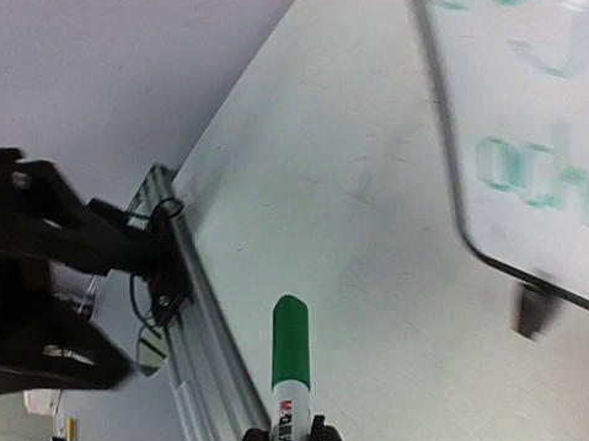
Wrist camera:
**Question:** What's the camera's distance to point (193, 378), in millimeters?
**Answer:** approximately 408mm

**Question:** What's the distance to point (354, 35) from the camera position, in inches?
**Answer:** approximately 17.5in

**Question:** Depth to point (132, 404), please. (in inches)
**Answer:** approximately 20.0in

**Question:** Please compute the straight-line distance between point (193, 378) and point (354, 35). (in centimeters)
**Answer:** approximately 41.3cm

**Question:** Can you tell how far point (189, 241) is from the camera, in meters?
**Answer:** approximately 0.547m

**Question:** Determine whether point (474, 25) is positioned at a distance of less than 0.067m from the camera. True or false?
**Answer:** false

